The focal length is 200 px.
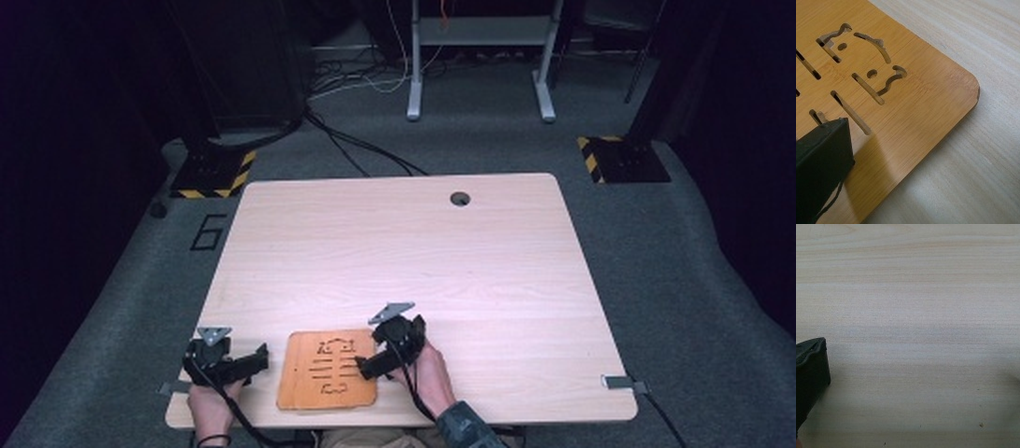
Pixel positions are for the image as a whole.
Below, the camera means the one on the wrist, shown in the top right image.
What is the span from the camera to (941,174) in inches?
3.86

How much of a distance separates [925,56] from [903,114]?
0.032 m

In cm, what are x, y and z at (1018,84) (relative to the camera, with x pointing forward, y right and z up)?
(10.7, 6.2, 1.5)

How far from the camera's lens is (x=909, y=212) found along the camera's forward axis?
9.5 cm

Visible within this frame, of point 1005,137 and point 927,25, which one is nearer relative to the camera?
point 1005,137

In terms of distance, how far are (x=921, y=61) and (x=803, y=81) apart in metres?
0.063

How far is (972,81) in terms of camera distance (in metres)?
0.095

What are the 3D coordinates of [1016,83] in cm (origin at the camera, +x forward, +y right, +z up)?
(10.8, 6.1, 1.6)

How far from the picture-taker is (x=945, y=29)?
13.4 centimetres

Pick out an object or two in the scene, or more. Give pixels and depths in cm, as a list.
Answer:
- board [850,84]: 10.4 cm

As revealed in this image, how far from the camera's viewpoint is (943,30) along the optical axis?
0.440 feet

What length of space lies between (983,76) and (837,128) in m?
0.083

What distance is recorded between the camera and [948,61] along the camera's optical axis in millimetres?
100

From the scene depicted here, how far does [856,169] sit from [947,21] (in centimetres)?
11.0

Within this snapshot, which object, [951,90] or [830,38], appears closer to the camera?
[951,90]

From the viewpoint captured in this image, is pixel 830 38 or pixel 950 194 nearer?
pixel 950 194

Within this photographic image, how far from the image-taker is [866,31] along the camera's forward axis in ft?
0.386

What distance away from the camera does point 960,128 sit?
105 mm
